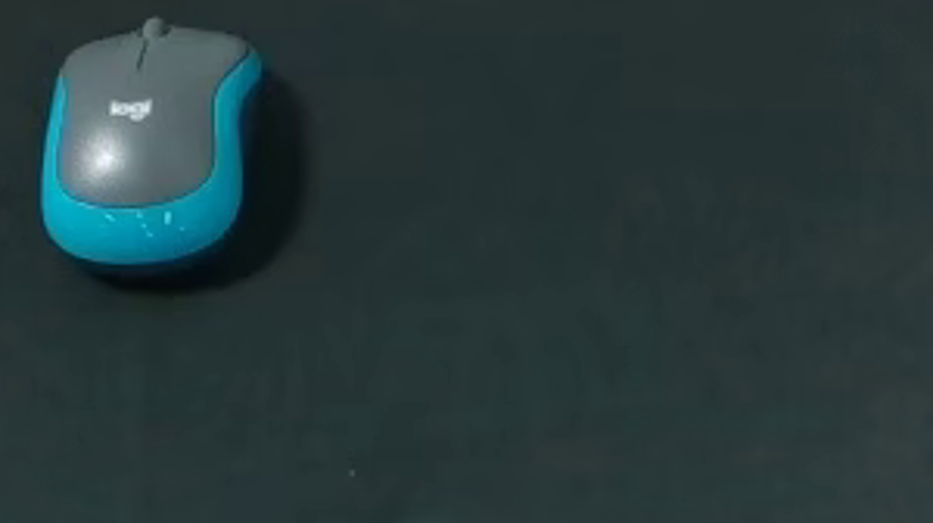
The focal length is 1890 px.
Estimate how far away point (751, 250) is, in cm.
49.8
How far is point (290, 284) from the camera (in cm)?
50.3
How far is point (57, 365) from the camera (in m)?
0.49
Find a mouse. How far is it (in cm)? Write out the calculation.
Pixel: (150, 107)
Edges: (47, 131), (244, 161)
Size in pixels = √((244 − 47)² + (161 − 131)²) = 199 px
True size ≈ 5.5 cm
Depth = focal length × true size ÷ size in pixels = 1890 × 5.5 ÷ 199 = 52.2 cm
